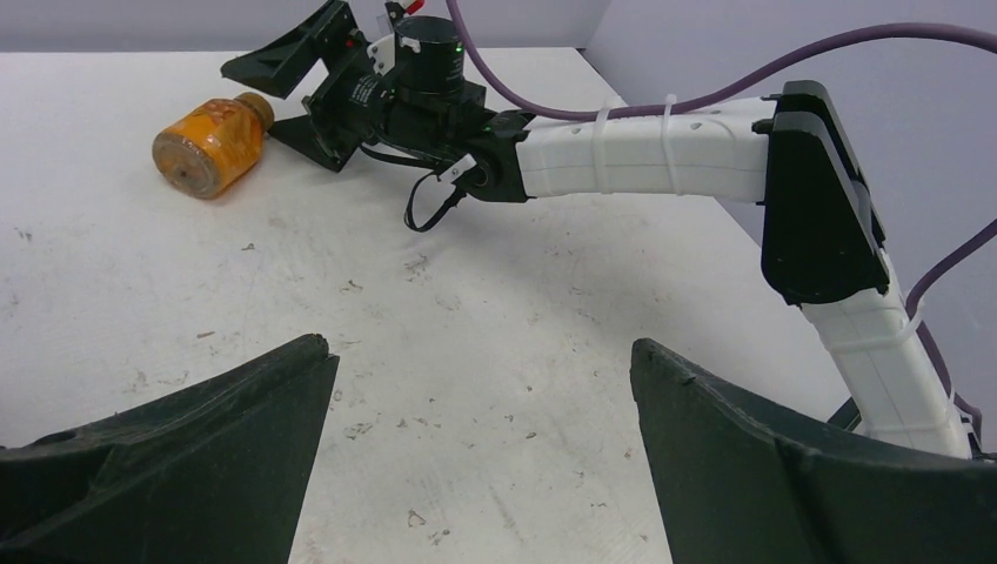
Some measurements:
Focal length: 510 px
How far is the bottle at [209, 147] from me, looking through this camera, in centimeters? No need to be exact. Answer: 42cm
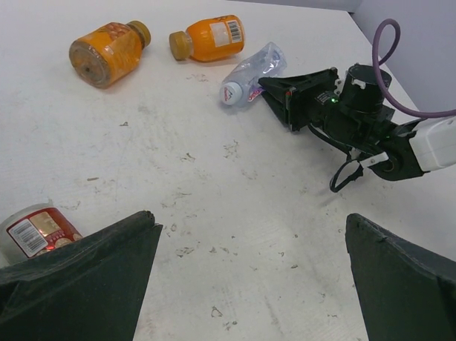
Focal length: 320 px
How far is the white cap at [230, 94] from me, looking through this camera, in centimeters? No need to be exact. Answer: 50cm
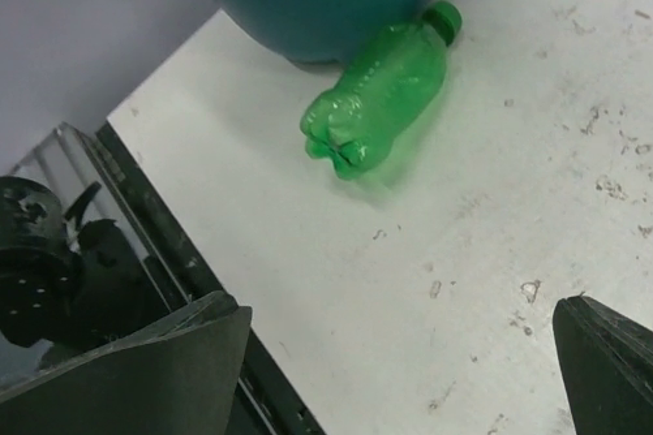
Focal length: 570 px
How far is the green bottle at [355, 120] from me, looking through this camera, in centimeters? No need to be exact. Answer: 36cm
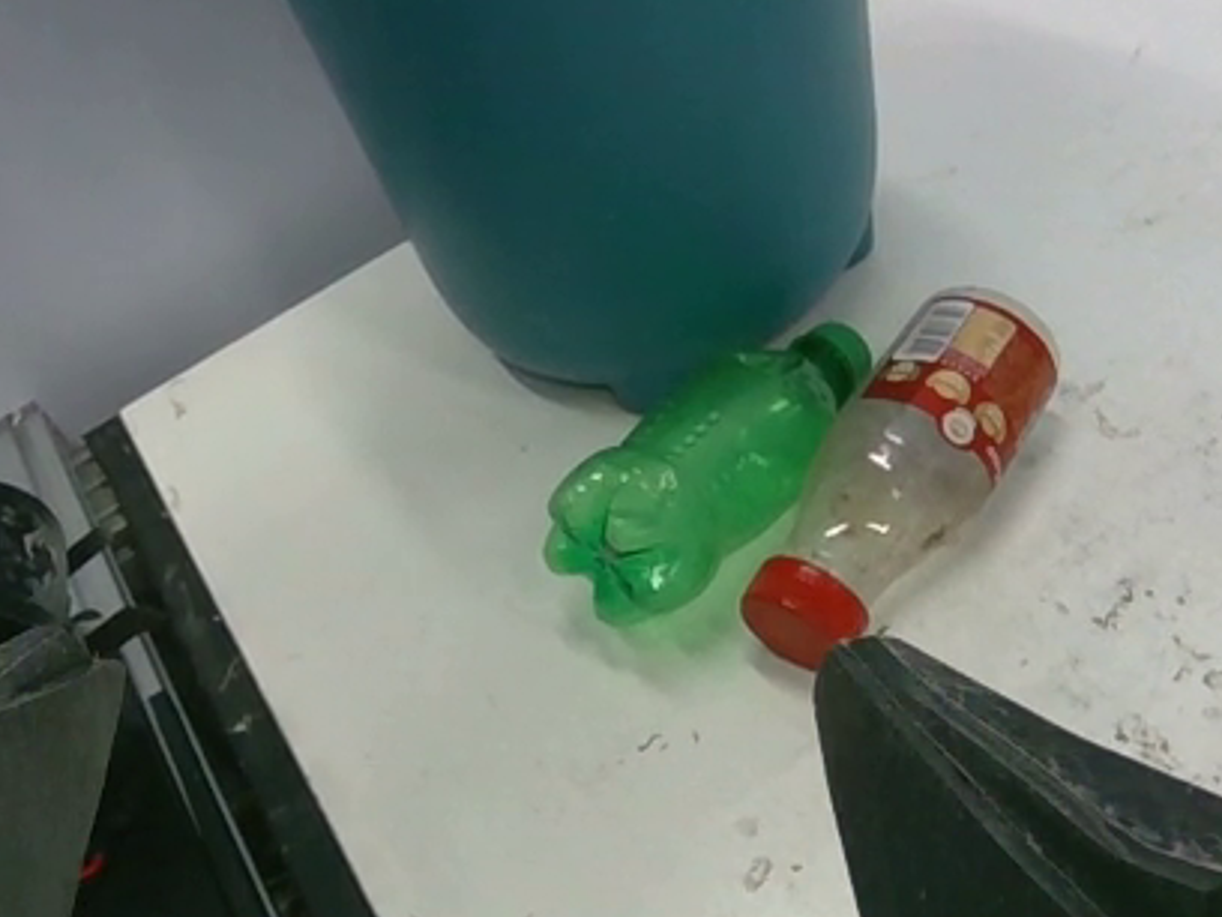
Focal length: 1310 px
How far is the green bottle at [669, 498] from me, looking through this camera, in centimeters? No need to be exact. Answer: 44cm
